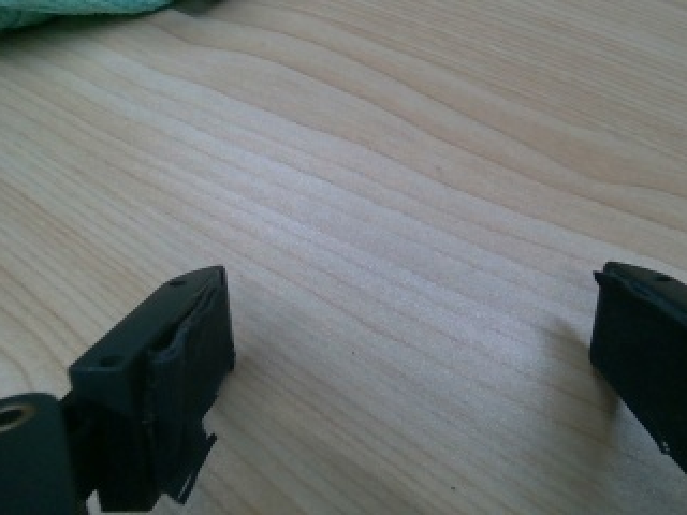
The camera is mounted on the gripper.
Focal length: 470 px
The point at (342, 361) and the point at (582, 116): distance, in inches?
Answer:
3.9 in
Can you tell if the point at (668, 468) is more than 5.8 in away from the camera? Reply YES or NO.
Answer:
NO
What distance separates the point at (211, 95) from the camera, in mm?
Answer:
143 mm
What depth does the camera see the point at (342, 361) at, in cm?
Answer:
10.0 cm
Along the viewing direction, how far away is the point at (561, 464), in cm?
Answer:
8.7 cm
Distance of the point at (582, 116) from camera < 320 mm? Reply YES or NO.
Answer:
YES
